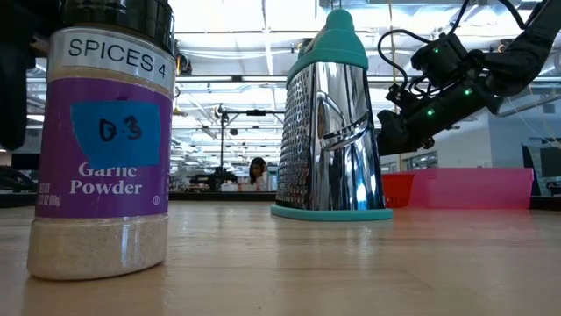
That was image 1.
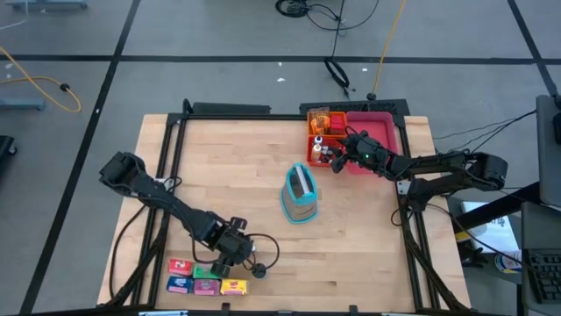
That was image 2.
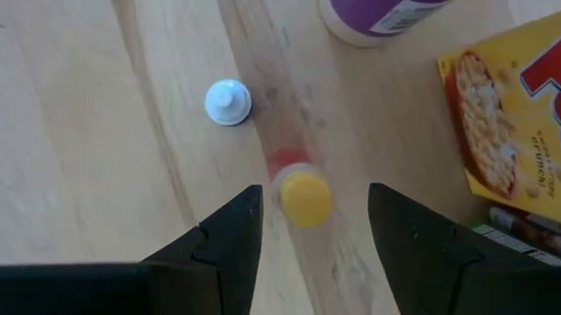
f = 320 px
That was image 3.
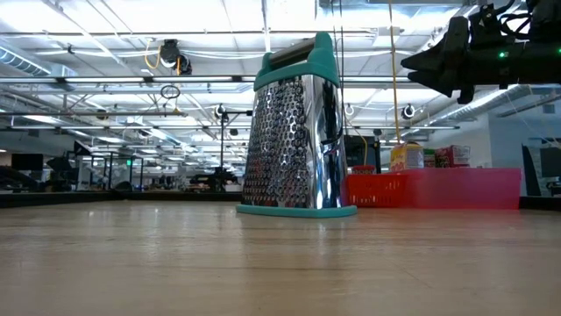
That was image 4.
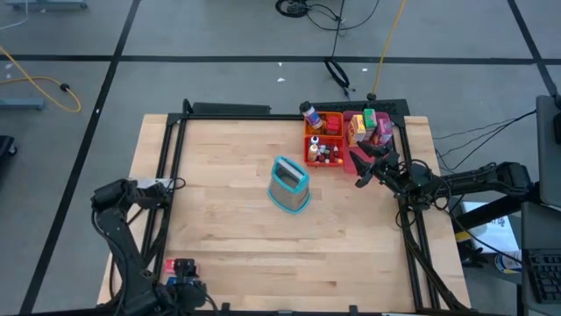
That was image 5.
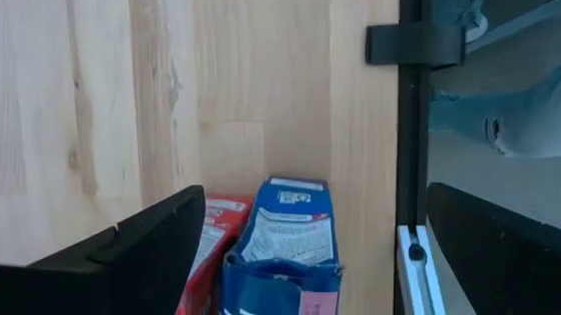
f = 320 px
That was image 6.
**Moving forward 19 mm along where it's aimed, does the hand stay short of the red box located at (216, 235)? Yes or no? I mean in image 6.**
Yes

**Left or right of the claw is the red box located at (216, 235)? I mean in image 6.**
left

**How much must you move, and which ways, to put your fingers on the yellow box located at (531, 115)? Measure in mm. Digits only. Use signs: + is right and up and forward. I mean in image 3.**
[75, 25, 10]

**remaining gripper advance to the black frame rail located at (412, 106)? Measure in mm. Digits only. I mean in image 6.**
111

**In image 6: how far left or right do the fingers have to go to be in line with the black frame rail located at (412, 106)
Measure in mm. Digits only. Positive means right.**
74

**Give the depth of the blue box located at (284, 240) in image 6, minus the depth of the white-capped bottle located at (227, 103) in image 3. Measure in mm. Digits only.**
22

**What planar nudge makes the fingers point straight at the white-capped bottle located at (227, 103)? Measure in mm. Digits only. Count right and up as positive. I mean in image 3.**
[-30, 29]

